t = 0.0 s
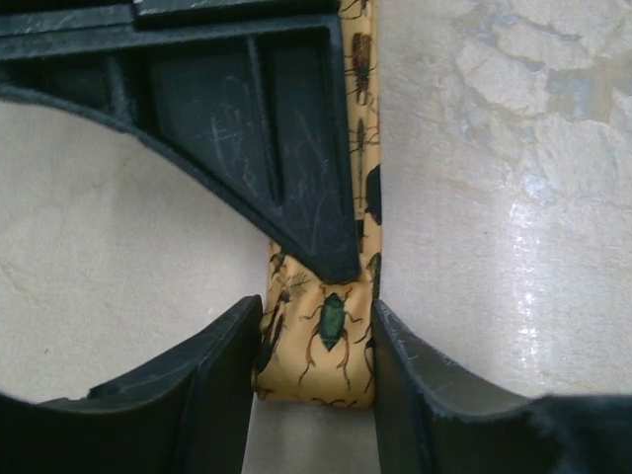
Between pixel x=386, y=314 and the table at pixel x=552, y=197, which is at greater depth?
table at pixel x=552, y=197
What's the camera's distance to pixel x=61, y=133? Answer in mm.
195
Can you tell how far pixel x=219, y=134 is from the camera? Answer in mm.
125
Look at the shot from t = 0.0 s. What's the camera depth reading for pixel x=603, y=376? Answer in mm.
137
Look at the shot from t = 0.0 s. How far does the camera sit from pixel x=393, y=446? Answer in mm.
88
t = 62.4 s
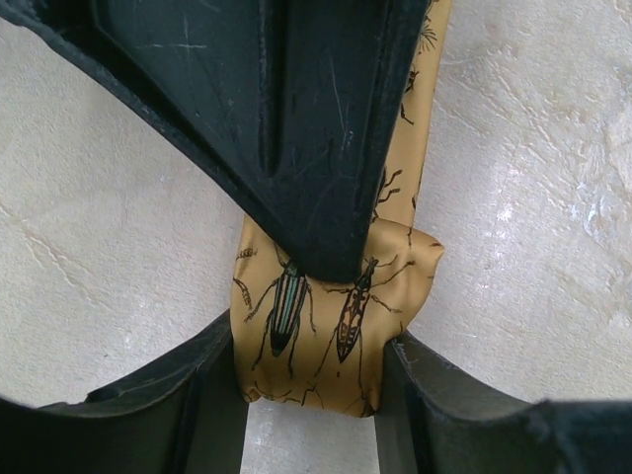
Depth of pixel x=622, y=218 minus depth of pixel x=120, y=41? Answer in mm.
74
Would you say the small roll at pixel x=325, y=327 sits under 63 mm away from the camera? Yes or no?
No.
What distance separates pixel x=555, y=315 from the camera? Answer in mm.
152
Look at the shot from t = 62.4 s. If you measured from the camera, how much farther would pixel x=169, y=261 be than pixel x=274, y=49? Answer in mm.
83
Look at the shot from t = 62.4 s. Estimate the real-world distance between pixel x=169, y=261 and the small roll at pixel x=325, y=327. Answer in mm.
75
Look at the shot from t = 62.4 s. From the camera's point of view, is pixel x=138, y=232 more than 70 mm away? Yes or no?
Yes.
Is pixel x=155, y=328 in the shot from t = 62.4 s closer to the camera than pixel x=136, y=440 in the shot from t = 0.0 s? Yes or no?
No.
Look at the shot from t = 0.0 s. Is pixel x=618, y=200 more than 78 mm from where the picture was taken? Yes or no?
Yes.
